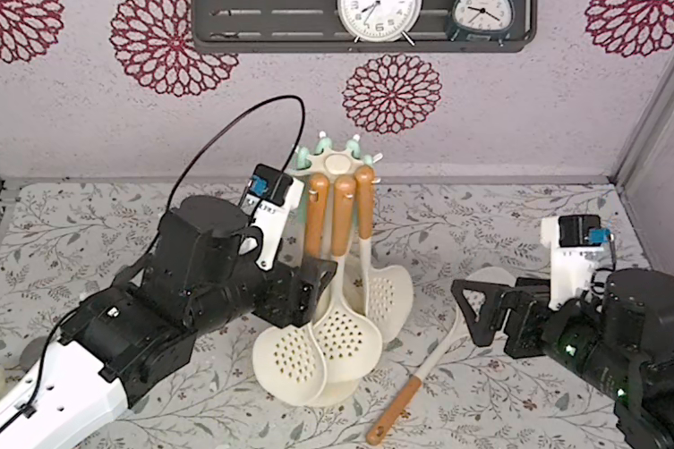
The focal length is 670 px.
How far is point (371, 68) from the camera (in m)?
1.111
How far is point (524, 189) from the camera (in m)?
1.236
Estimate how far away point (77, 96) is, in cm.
113.4
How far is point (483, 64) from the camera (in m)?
1.108
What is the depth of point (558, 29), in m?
1.054
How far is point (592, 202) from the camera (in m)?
1.209
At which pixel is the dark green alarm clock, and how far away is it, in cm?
(484, 8), 91.5 cm
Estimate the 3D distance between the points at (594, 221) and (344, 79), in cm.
58.6
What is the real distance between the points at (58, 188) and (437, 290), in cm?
70.6
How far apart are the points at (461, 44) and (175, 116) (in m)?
0.504
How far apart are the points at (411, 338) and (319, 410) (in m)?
0.191
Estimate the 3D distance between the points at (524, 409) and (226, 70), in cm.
70.3
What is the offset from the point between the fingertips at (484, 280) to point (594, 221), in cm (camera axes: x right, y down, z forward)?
7.0, -6.1, -10.8
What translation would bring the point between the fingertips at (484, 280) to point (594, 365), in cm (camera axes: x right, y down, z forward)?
5.3, 6.8, -14.4
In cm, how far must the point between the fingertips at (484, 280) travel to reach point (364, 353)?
21.8
